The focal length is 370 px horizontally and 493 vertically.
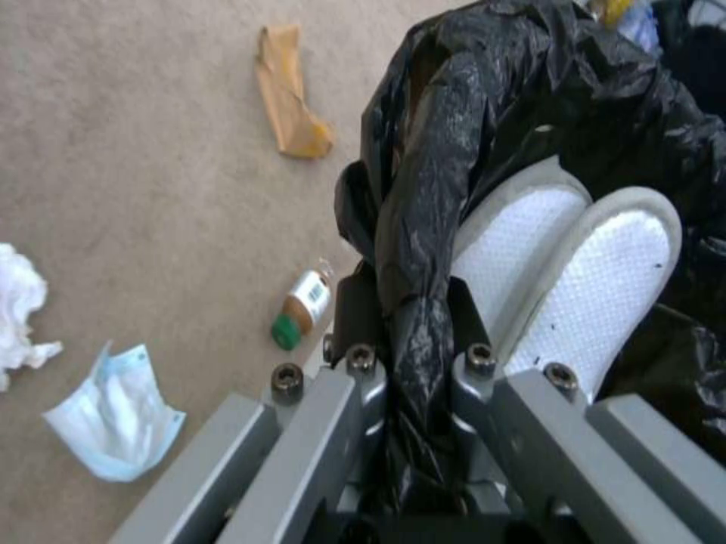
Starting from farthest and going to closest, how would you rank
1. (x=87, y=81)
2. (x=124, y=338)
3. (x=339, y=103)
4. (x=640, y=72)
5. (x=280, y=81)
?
(x=339, y=103) > (x=280, y=81) > (x=87, y=81) > (x=124, y=338) > (x=640, y=72)

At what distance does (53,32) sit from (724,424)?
709mm

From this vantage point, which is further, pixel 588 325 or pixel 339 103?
pixel 339 103

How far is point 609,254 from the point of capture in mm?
175

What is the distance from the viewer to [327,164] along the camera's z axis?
0.69 meters

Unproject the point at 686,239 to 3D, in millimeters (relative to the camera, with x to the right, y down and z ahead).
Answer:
(172, -13, 194)

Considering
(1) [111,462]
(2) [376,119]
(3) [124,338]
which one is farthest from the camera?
(3) [124,338]

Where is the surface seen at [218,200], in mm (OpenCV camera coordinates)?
(-213, -80, 547)

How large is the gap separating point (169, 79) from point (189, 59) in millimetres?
47

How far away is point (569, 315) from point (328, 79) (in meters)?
0.67

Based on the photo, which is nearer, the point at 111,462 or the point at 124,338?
the point at 111,462

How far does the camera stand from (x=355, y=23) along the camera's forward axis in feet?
2.79

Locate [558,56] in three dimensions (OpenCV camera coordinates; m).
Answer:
(0.085, -0.070, 0.157)

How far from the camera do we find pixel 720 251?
0.611 feet

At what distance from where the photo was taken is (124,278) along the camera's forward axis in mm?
447

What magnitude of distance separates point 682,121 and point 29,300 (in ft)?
1.78

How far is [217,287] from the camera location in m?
0.51

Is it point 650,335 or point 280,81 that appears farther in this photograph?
point 280,81

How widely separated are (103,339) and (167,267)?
0.319ft

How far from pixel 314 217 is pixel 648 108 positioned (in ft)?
1.69

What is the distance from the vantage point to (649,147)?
0.18 metres

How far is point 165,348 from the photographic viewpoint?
455 mm

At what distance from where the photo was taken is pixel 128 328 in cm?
43.7
